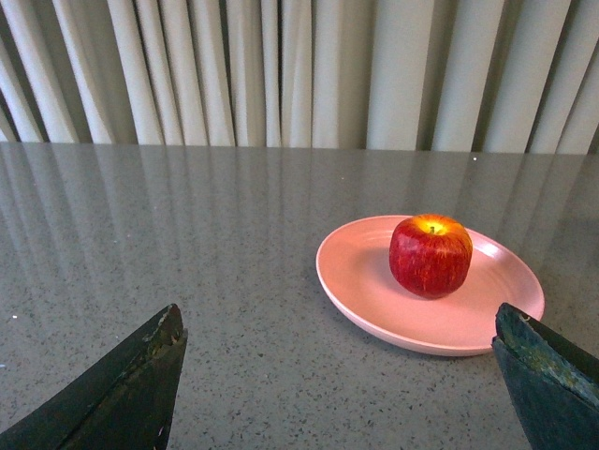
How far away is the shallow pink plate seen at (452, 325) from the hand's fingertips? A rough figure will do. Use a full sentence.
Measured from the fingertips, the shallow pink plate is 248 mm away.

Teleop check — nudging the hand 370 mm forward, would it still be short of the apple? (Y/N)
N

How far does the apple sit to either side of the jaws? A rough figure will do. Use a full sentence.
The lateral offset of the apple from the gripper fingertips is 100 mm to the right.

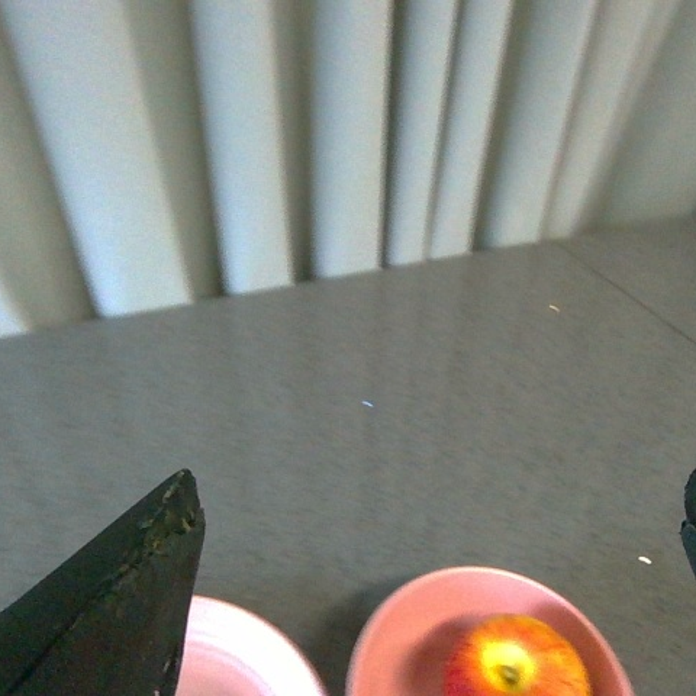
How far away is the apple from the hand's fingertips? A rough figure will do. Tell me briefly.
Measured from the fingertips, the apple is 214 mm away.

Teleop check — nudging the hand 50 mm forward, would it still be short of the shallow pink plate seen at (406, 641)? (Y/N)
Y

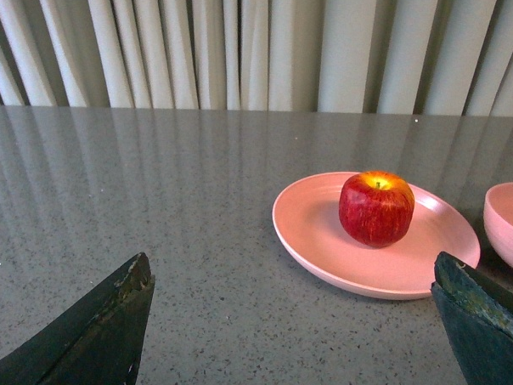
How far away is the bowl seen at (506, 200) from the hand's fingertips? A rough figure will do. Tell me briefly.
Measured from the fingertips, the bowl is 358 mm away.

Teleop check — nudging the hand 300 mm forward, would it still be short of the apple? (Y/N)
N

